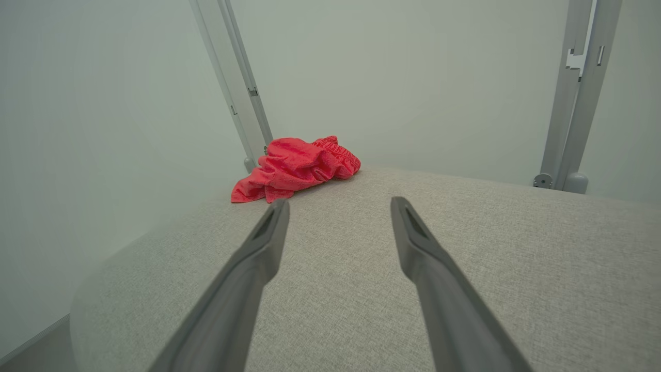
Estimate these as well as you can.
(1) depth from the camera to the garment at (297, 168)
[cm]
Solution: 41.9 cm
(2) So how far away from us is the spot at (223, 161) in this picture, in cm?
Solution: 102.4 cm
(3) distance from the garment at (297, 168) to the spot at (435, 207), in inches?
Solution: 8.5 in
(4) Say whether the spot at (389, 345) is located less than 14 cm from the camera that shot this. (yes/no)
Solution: No
